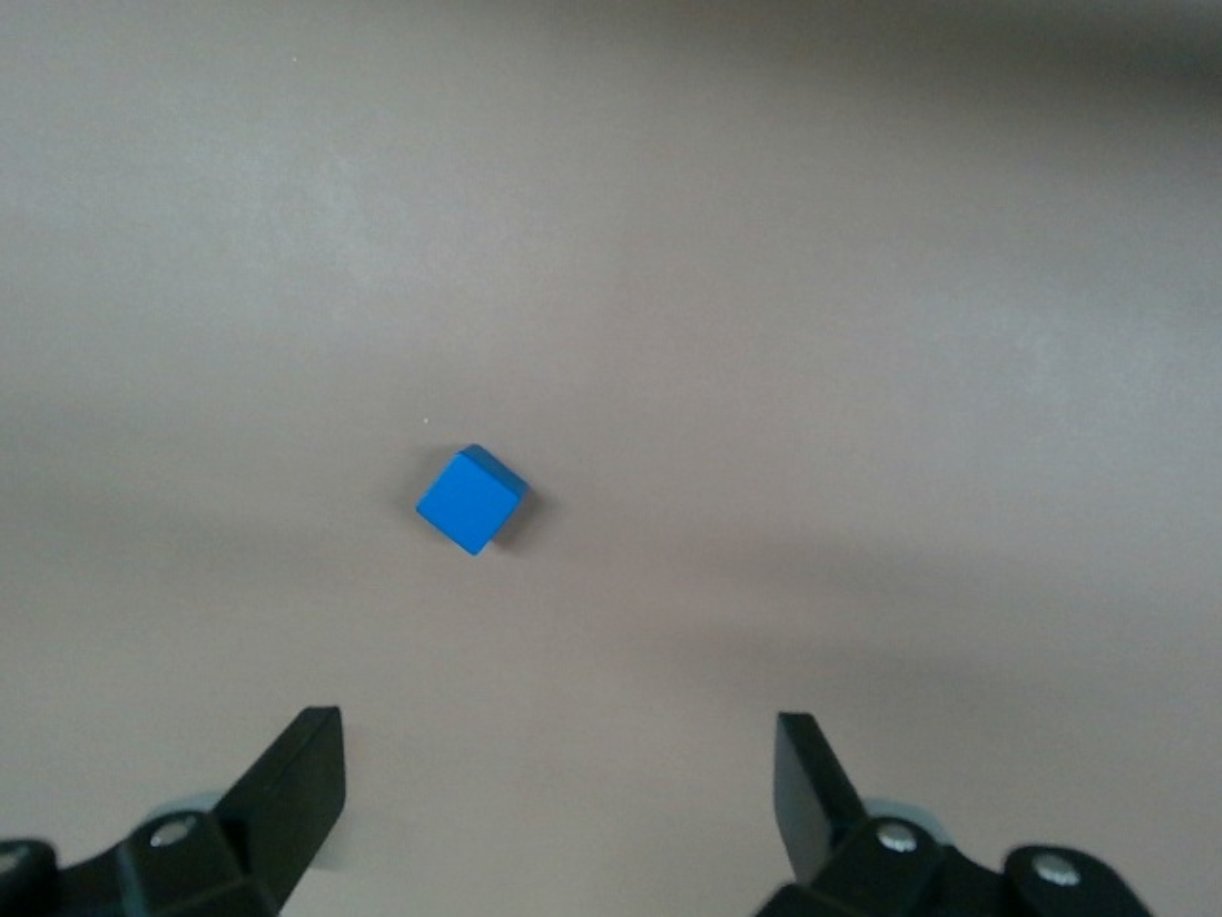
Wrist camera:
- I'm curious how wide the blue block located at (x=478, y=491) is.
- 49 millimeters
